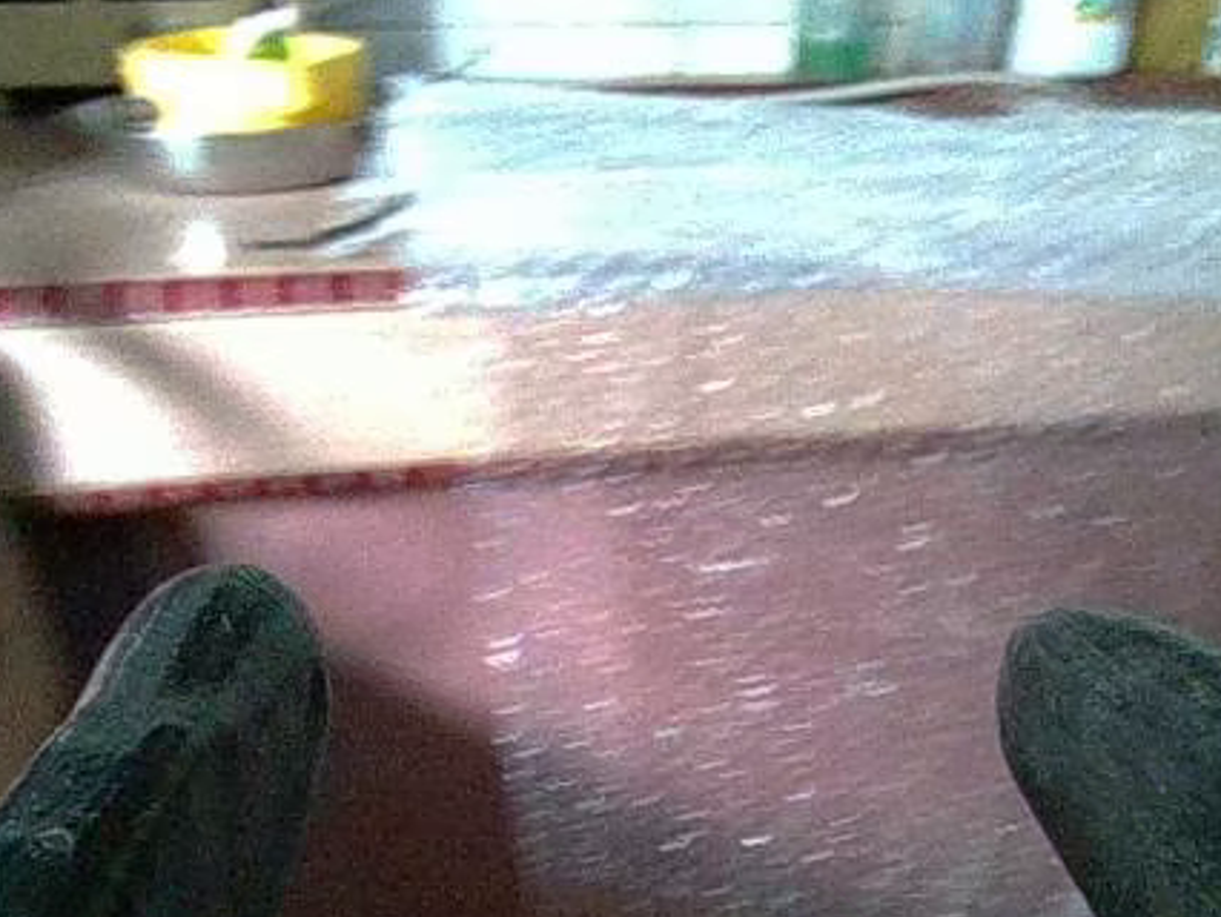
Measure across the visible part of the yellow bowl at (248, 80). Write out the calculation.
Physical span ≈ 10.8 cm
Edge pixels: (121, 80), (362, 80)
Apparent span = 362 − 121 = 241 px
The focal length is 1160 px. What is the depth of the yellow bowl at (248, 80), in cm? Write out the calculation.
Depth = focal length × physical span / apparent span = 1160 × 10.8 / 241 = 52.0 cm
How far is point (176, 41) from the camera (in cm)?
57.6
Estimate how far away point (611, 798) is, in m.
0.517
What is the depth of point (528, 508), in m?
0.448
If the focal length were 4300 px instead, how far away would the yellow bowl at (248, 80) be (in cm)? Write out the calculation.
Depth = focal length × physical span / apparent span = 4300 × 10.8 / 241 = 192.7 cm
